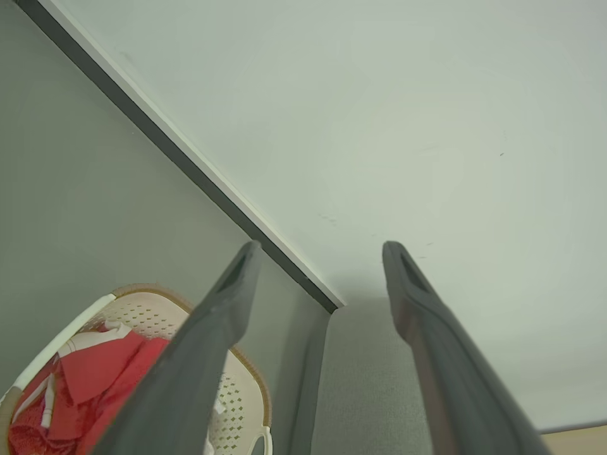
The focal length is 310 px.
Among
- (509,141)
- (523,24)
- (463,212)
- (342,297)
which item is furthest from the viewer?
(342,297)

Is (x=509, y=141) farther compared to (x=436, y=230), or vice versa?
(x=436, y=230)

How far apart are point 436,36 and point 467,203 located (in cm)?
32.8

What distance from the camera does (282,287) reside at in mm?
800

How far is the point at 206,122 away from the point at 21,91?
295 millimetres

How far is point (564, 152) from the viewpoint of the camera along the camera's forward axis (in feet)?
1.781

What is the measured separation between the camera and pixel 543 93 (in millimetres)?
495

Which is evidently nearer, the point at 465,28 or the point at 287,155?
the point at 465,28

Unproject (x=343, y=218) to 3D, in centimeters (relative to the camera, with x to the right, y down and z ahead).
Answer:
(9.3, -2.1, 70.8)

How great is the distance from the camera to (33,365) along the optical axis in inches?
10.55

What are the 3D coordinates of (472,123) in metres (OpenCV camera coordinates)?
(0.307, -0.189, 0.543)

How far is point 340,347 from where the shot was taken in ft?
2.163

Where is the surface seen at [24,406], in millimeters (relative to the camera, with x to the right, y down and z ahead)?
(-323, 206, 340)

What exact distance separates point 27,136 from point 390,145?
61.1 centimetres

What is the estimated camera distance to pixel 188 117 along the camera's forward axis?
0.620 m

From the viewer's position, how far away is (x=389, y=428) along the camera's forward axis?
0.481 m

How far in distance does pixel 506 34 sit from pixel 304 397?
781 mm

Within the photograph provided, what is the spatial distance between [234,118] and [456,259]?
59.9 centimetres

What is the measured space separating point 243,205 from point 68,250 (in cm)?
34.5

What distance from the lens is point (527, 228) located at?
649 mm

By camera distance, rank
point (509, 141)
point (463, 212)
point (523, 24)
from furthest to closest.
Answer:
point (463, 212) > point (509, 141) > point (523, 24)

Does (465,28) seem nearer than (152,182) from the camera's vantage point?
Yes

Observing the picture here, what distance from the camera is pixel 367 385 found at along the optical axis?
557mm
